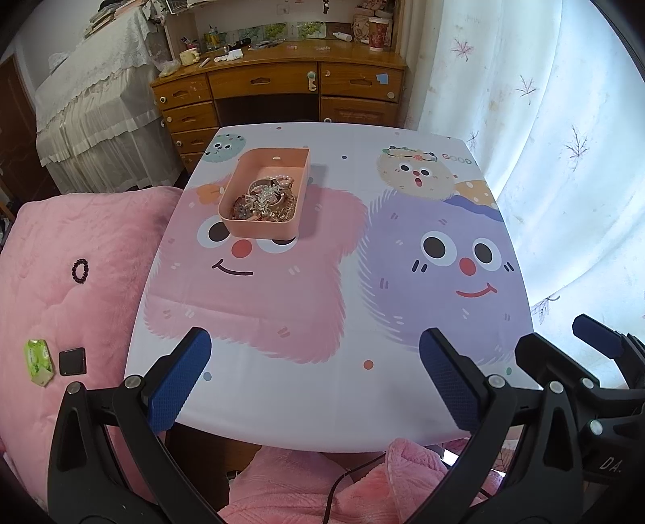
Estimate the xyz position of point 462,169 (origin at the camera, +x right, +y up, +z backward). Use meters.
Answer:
(0.342, 0.199, -0.487)

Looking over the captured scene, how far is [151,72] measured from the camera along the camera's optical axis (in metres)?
0.820

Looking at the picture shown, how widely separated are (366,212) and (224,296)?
269 mm

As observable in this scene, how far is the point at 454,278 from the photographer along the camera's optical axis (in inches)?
13.78

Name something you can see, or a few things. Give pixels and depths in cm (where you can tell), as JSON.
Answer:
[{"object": "pink quilt", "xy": [81, 225]}, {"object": "jewelry", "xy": [264, 199], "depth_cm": 38.7}, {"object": "table", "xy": [315, 387], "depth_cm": 28.1}, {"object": "peach tray", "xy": [278, 156], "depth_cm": 45.5}]

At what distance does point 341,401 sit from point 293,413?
6.2 cm

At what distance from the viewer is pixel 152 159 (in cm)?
113.9

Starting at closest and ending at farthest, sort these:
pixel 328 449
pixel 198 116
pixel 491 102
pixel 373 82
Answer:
pixel 328 449 < pixel 491 102 < pixel 373 82 < pixel 198 116

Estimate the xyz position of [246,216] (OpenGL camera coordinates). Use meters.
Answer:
(-0.120, 0.063, -0.410)

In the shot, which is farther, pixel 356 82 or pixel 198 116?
pixel 198 116

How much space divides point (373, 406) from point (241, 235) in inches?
12.61

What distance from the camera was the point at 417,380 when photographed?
0.913 feet

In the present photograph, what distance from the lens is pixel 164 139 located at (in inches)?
45.41

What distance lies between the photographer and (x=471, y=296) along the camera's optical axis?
1.094 feet

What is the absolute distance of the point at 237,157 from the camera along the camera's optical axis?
1.664 feet

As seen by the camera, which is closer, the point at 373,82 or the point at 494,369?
the point at 494,369

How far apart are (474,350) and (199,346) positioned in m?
0.358

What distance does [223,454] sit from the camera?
70.8 centimetres
